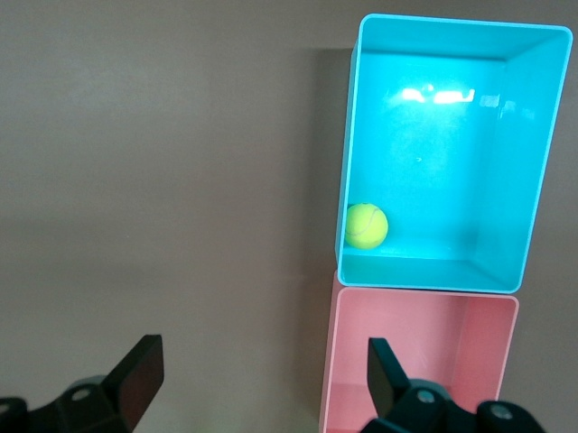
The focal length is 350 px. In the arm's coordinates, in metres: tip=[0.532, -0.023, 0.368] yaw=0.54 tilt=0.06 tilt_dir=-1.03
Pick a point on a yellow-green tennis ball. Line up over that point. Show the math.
Yellow-green tennis ball: at (366, 225)
Spot straight below the gripper: (281, 213)
Offset right in the image ≈ 0.115 m
Offset up in the image ≈ -0.007 m
Image right, in the arm's axes = (cos(yaw), sin(yaw)) = (cos(0.54), sin(0.54)) = (0.858, 0.514)
Image up, in the arm's axes = (-sin(yaw), cos(yaw)) = (-0.514, 0.858)
Move = offset right · image right + offset up · image up = 0.115 · (0.858, 0.514) + (-0.007) · (-0.514, 0.858) = (0.102, 0.053) m
Goal = tip + move = (0.532, -0.023) + (0.102, 0.053) = (0.634, 0.030) m
Distance to move = √(0.102² + 0.053²) = 0.115 m
Lined up before moving (within 0.02 m)? 0.115 ≥ 0.02, so no
